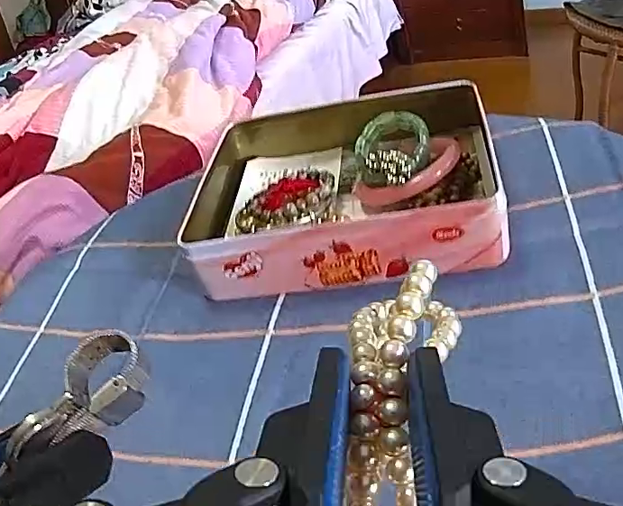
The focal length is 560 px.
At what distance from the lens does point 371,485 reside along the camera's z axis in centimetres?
11.1

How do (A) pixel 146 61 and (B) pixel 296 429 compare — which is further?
(A) pixel 146 61

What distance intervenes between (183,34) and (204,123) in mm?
282

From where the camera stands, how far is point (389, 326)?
0.415 ft

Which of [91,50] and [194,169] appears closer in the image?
[194,169]

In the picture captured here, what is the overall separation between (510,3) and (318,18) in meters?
0.872

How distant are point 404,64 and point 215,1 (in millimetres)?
1167

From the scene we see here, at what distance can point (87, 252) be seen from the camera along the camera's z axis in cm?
43.1

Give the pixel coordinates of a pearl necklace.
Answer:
(393,394)

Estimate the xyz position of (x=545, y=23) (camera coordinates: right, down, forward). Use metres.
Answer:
(1.024, -1.013, 2.144)

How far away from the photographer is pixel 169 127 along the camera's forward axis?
82.2cm

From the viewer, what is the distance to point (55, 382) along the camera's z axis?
329mm

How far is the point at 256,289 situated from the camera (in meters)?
0.347

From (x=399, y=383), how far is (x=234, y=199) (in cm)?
32.7

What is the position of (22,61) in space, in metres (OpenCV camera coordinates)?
(-1.218, -0.759, 1.971)

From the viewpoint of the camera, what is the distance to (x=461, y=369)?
0.262 m

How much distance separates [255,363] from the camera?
30.5cm

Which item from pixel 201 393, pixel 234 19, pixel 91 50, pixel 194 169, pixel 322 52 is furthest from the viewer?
pixel 322 52
